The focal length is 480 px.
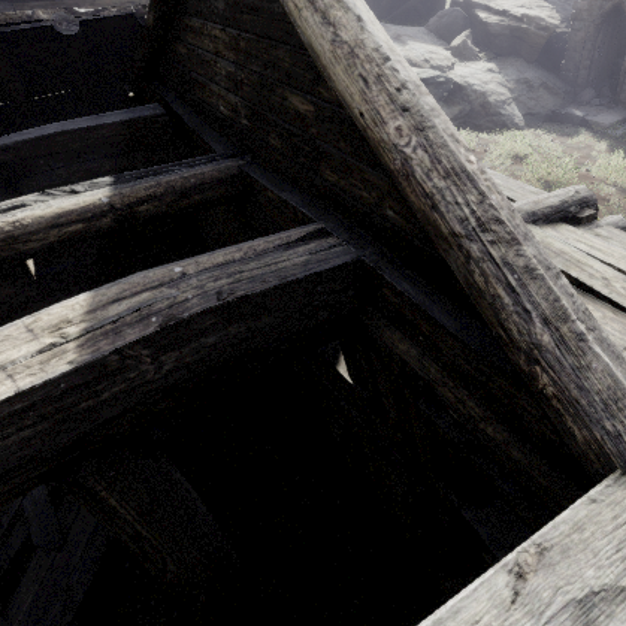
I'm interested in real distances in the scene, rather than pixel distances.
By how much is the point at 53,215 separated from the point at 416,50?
19054mm

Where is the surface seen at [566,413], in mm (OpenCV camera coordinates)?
(1072, 413, 1941)

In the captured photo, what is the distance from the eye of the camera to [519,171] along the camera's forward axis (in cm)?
1365

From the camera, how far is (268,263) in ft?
10.3

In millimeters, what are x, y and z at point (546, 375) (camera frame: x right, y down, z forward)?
(1011, 264, 1990)

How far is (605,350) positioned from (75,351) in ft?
8.52

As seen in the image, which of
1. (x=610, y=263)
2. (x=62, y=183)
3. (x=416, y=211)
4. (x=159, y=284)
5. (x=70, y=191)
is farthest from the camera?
(x=62, y=183)

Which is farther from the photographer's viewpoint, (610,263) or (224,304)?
(610,263)

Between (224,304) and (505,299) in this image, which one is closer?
(505,299)

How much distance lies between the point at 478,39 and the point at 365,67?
24.2m

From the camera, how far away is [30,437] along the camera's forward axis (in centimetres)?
271

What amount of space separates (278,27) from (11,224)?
2660 millimetres

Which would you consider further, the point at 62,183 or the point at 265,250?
the point at 62,183

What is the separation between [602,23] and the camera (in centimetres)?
1748

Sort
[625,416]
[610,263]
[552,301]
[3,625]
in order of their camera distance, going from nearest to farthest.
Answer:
1. [625,416]
2. [552,301]
3. [610,263]
4. [3,625]

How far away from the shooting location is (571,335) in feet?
6.46

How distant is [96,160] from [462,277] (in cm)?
537

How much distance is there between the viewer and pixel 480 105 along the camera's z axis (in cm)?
1750

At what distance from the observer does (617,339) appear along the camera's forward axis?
2.68 metres

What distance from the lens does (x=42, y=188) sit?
5936 mm

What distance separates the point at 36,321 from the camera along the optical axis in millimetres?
2940

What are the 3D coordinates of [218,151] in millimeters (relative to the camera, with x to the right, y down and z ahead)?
(-969, -1731, 5059)

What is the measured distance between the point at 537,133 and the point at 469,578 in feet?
55.5
